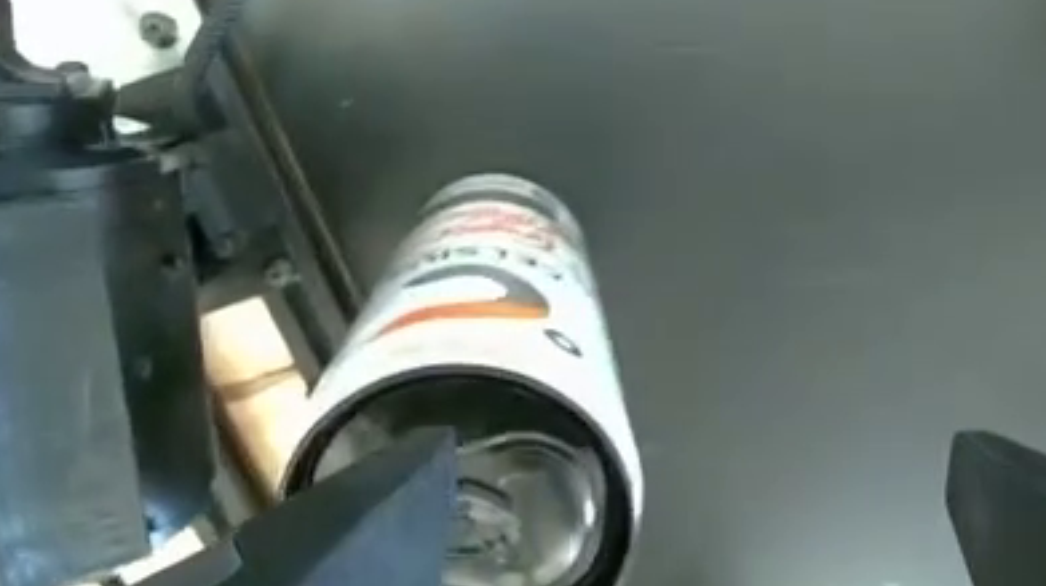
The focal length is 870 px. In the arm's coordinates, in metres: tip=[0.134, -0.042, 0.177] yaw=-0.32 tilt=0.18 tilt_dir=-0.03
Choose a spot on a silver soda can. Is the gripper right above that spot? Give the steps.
Silver soda can: at (480, 349)
Going straight down, the gripper lands at: (590, 274)
Offset right in the picture ~ -0.027 m
Offset up in the picture ~ 0.007 m (as if seen from straight overhead; perspective puts the point's pixel below the landing spot)
Picture right, in the arm's axes = (cos(yaw), sin(yaw)) = (cos(-0.32), sin(-0.32)) = (0.949, -0.315)
Picture up, in the arm's axes = (-sin(yaw), cos(yaw)) = (0.315, 0.949)
Move = offset right * picture right + offset up * picture up = -0.027 * (0.949, -0.315) + 0.007 * (0.315, 0.949) = (-0.023, 0.015) m
Goal = tip + move = (0.134, -0.042) + (-0.023, 0.015) = (0.111, -0.027) m
Length of the move = sqrt((-0.023)**2 + 0.015**2) = 0.027 m
Lined up (within 0.02 m)? 0.027 >= 0.02, so no
